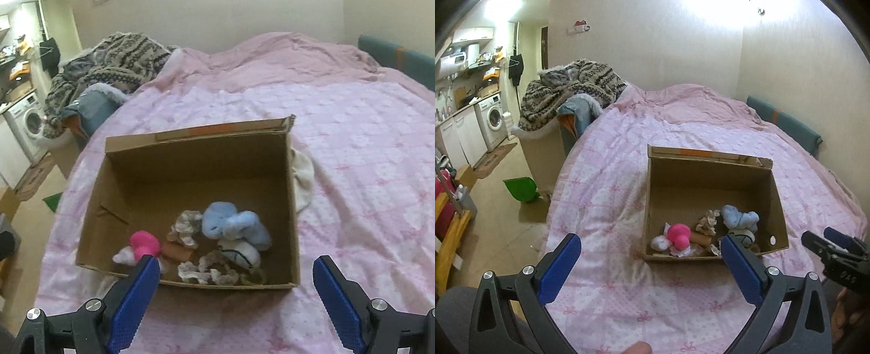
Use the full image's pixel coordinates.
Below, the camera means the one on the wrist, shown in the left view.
- the box at (198, 147) → the pink toy at (145, 243) length: 15.8 centimetres
- foreground pick, the cream cloth at (304, 177) vs the surface at (186, 225): the surface at (186, 225)
- distance from camera to the box at (198, 147): 31.9 centimetres
- the pink toy at (145, 243) z-depth: 31.2 centimetres
